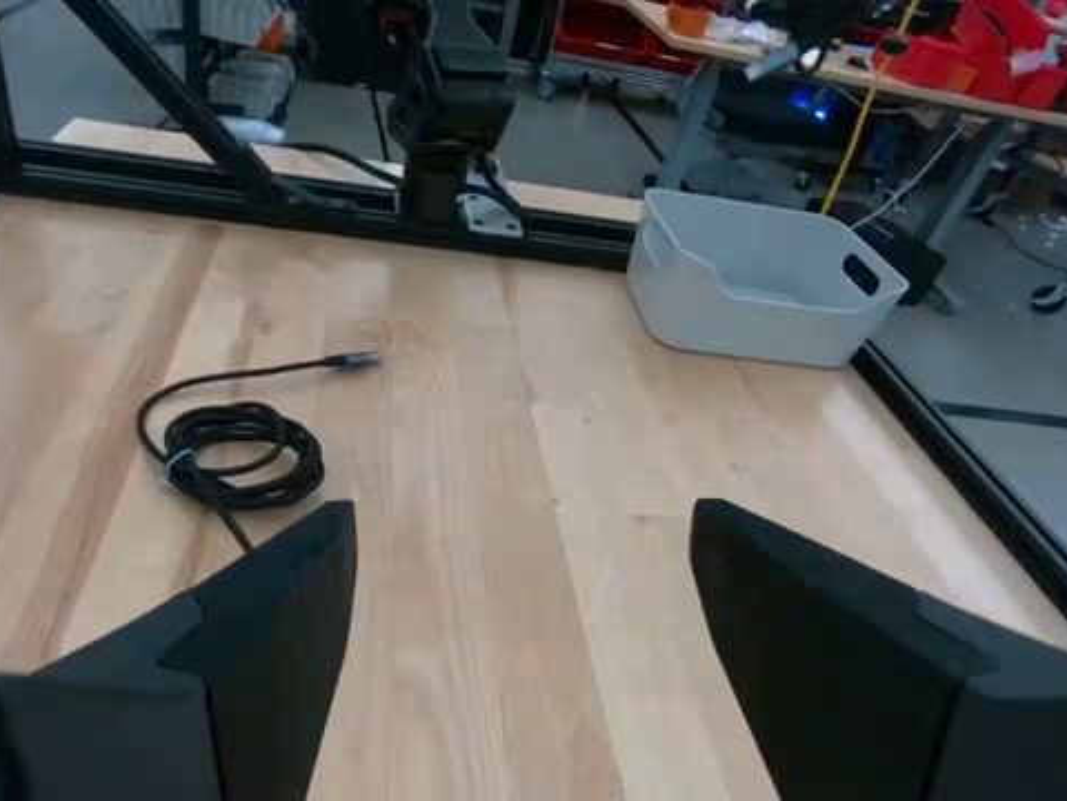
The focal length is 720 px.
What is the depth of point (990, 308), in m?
2.764
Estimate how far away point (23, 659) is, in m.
0.285
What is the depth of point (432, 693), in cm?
30.5
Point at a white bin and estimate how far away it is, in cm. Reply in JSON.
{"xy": [812, 279], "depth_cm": 63.7}
